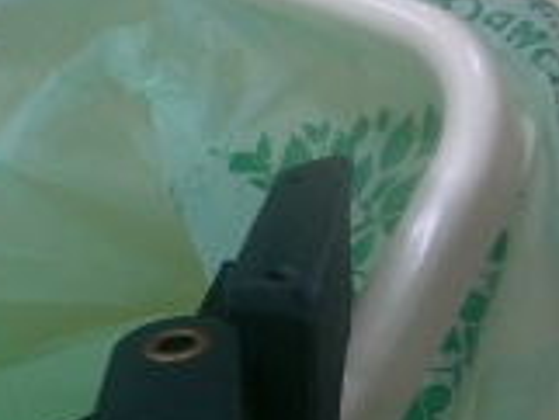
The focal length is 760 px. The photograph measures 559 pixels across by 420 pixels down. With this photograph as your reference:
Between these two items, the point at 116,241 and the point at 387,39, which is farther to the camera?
the point at 116,241

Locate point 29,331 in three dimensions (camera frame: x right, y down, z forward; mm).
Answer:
(-62, 31, 208)

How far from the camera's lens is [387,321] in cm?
9.6

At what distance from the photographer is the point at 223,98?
0.173 meters

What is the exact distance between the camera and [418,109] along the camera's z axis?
0.453 ft

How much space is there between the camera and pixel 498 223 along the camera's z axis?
10.6 centimetres

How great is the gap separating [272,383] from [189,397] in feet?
0.043

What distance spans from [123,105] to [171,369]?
0.454 ft

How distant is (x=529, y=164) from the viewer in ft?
0.374

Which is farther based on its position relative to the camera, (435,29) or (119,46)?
(119,46)

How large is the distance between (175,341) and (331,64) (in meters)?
0.100

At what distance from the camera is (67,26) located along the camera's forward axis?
19.5 centimetres

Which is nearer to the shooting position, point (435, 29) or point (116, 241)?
point (435, 29)

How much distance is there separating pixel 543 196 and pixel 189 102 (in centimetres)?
9.2

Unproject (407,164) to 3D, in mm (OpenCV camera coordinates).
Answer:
(24, -8, 137)

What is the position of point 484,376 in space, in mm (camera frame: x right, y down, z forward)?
(35, 28, 127)

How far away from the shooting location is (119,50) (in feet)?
0.632

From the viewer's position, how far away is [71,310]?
0.212m

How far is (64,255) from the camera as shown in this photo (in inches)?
8.07

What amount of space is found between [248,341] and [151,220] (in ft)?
0.457
